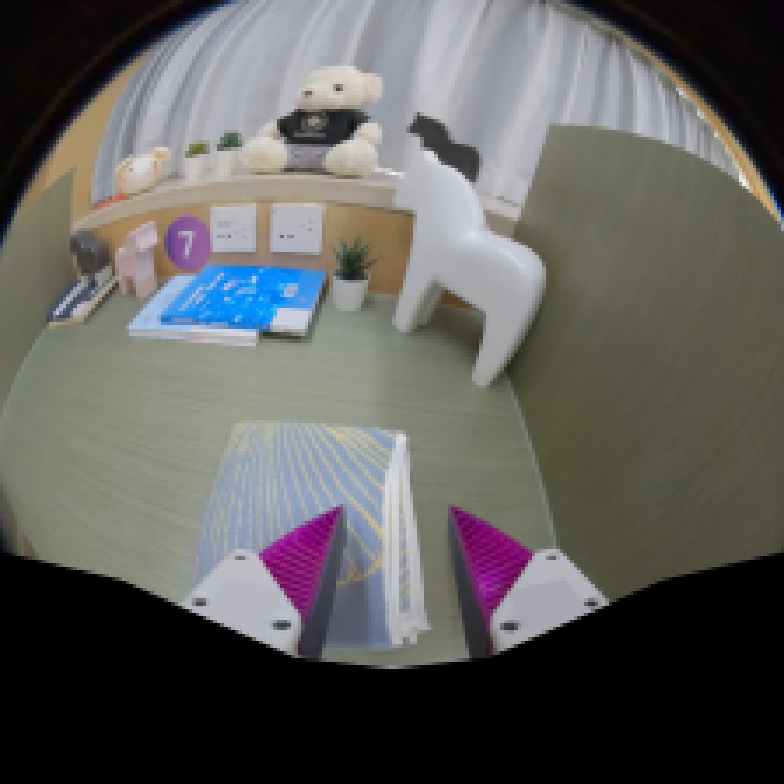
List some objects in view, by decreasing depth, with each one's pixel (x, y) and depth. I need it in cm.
- small potted plant: [351, 281]; 45.5 cm
- white wall socket: [295, 229]; 42.9 cm
- purple round sign: [187, 243]; 42.2 cm
- white wall socket: [232, 229]; 41.5 cm
- blue book: [267, 299]; 41.3 cm
- dark grey figurine: [428, 131]; 37.3 cm
- white horse figurine: [456, 253]; 33.6 cm

